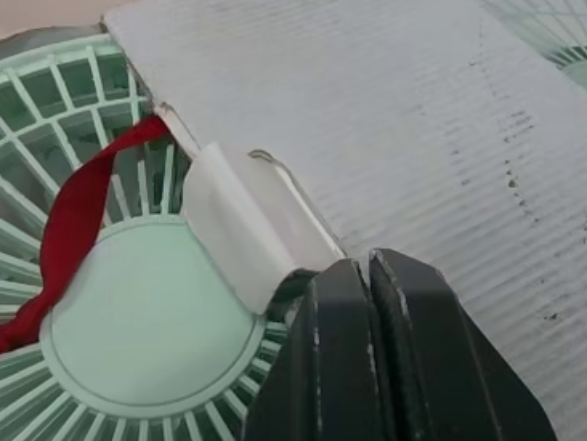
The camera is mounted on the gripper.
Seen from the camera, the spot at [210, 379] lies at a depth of 99 millimetres.
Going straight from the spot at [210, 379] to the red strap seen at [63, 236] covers 39 millimetres.
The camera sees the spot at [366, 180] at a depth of 116 millimetres.
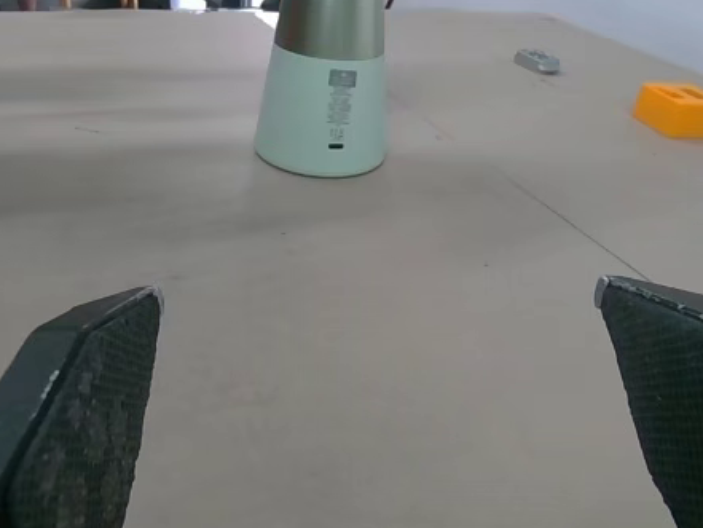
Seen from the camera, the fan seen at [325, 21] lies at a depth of 322 millimetres.
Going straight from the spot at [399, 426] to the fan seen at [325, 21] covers 216 millimetres.
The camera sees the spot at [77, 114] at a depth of 393 millimetres.
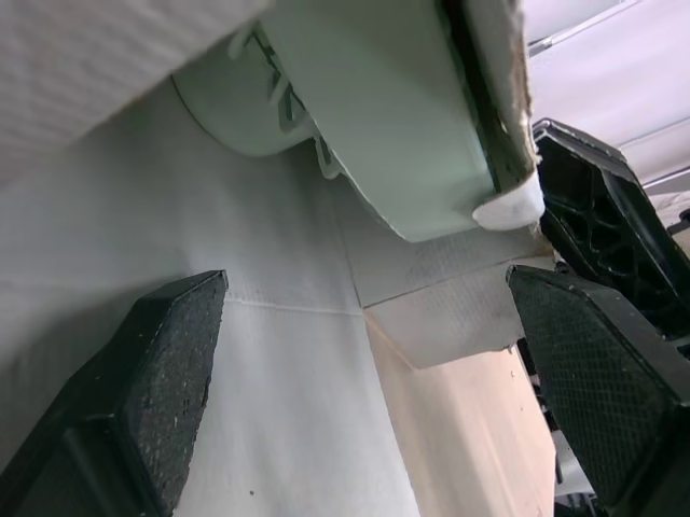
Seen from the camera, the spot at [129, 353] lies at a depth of 64 millimetres.
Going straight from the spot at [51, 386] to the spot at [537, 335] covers 89 millimetres.
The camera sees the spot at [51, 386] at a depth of 64 millimetres.
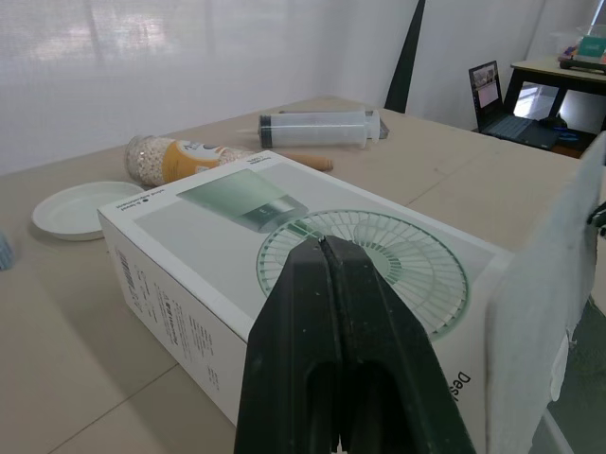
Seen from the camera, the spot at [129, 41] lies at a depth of 579 millimetres.
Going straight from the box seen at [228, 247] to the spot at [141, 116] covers 539 millimetres.
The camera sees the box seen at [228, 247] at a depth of 202 millimetres.
